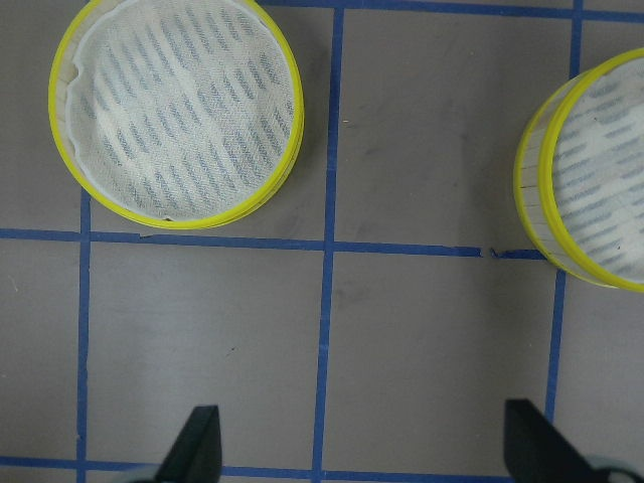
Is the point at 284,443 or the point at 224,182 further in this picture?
the point at 284,443

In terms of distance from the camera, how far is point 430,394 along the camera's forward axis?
47.8 cm

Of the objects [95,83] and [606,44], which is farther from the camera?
[606,44]

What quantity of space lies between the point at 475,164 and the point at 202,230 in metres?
0.280

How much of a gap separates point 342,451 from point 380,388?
7.7cm

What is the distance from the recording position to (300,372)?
475mm

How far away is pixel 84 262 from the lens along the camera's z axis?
465mm

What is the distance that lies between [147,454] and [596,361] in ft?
1.553

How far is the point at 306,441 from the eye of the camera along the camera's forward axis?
0.480 meters

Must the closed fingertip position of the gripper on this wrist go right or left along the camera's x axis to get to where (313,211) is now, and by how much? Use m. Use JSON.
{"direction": "left", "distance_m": 0.025}

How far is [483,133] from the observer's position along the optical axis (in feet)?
1.517

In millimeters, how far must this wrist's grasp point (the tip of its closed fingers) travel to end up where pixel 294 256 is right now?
314

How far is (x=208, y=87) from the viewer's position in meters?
0.432

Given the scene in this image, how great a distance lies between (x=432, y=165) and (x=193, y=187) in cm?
23.3

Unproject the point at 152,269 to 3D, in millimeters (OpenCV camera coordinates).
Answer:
(-176, 31, 467)

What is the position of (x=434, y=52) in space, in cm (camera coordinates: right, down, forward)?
(10.4, -18.2, 45.6)

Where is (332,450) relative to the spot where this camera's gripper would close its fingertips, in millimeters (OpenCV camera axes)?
(-6, 159, 321)

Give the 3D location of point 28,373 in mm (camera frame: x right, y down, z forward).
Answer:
(-306, 138, 472)

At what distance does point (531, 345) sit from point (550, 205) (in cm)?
15.6

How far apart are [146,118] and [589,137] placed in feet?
1.366

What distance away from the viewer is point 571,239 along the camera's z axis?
1.334 ft

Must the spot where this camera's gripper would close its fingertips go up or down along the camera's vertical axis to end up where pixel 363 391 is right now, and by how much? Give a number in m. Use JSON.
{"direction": "down", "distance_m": 0.098}

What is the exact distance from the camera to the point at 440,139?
0.462 metres

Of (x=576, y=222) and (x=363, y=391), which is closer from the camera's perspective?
(x=576, y=222)

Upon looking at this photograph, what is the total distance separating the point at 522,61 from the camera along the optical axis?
458 millimetres
